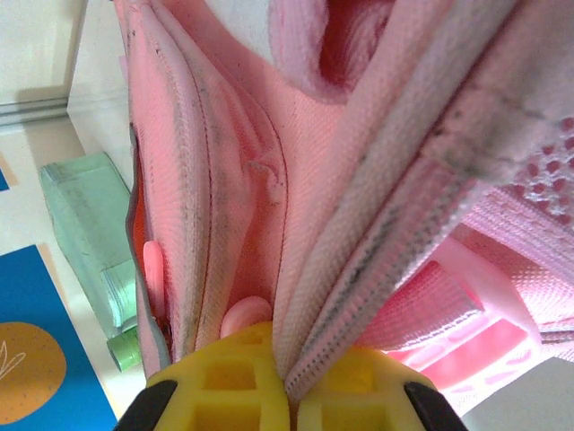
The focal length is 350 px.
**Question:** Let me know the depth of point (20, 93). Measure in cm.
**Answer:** 60.4 cm.

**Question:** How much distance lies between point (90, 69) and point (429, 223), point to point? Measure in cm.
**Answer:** 56.4 cm.

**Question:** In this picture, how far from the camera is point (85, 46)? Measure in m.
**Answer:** 0.467 m.

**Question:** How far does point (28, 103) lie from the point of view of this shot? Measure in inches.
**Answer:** 25.2 in.

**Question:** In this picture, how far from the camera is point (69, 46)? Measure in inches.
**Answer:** 20.8 in.

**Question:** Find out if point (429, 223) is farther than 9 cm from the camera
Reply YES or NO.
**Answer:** NO.

